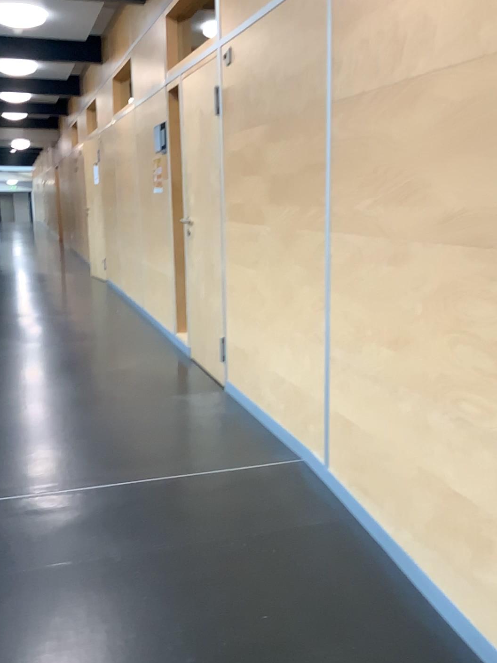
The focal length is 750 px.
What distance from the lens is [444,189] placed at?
217 centimetres

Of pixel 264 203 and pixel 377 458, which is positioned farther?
pixel 264 203

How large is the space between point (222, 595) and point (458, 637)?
748 mm

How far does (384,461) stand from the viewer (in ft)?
8.74

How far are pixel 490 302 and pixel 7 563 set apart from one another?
5.92 feet

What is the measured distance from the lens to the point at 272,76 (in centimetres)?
352

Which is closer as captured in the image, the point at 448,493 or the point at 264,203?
the point at 448,493

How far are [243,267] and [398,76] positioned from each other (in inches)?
77.7

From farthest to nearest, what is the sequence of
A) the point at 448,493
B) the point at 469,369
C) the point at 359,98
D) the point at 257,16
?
the point at 257,16 > the point at 359,98 > the point at 448,493 > the point at 469,369

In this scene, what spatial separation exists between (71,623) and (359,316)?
1.43 m

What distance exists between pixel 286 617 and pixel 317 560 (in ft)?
1.13

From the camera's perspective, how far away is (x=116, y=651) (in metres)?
2.15

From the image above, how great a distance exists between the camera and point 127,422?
159 inches

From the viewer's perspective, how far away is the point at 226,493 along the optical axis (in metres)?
3.16

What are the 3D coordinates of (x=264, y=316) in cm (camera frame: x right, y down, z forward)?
(9, -8, 390)

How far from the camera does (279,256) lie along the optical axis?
360 cm

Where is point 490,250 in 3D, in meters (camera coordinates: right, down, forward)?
(0.64, -0.22, 1.97)

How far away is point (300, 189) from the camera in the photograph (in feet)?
10.7

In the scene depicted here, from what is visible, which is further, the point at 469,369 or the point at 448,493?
the point at 448,493

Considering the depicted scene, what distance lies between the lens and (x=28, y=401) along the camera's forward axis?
4419 mm

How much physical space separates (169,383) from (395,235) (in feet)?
8.61

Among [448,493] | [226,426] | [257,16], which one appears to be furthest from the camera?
[226,426]

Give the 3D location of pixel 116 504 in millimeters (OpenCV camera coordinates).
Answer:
(-530, 696, 3038)
